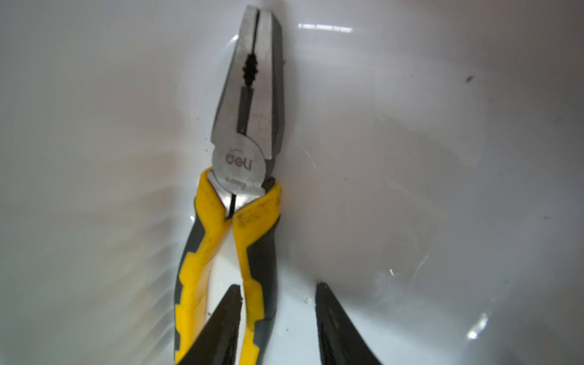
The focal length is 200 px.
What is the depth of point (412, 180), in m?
0.070
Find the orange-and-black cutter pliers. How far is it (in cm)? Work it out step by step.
Pixel: (238, 192)
Edge pixels: (198, 184), (280, 187)
Size in pixels = √((280 - 198)² + (187 - 184)²) = 82 px
True size ≈ 3.0 cm
Distance = focal length × true size / size in pixels = 200 × 3.0 / 82 = 7.3 cm
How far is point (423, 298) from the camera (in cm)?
8.3
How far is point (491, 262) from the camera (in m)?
0.071
